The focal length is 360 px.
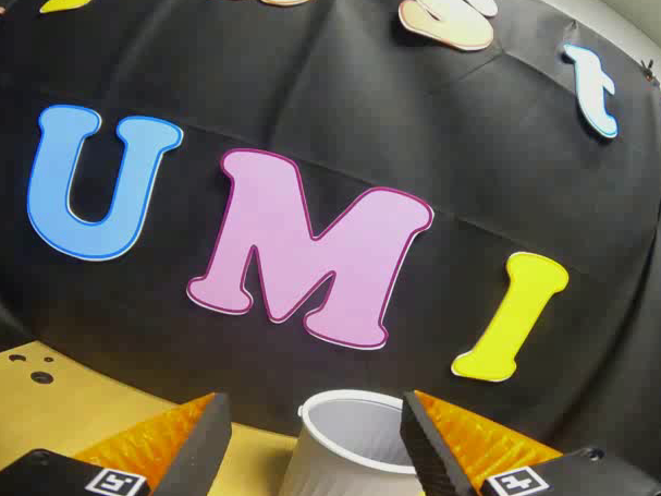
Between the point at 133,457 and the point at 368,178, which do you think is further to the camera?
the point at 368,178

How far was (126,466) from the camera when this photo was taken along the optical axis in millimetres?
71

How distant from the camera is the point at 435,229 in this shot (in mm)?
455

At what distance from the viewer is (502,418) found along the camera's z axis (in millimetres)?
527

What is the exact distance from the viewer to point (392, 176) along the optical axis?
443 millimetres

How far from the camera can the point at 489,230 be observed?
458 millimetres

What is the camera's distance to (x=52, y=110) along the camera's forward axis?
1.247 ft

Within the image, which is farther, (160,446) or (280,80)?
(280,80)

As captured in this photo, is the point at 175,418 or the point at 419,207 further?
the point at 419,207

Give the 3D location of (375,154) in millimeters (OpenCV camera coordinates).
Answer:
(59, -138, 437)

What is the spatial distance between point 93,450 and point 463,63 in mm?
584

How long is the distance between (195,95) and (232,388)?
496 millimetres

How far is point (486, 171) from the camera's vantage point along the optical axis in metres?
0.45

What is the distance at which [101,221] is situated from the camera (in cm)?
42.8

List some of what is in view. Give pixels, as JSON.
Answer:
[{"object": "bin", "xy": [341, 484]}]

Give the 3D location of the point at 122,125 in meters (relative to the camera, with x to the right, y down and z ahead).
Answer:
(-0.292, -0.197, 0.403)

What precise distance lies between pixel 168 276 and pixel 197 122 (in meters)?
0.24

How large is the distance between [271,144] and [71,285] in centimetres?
40.3
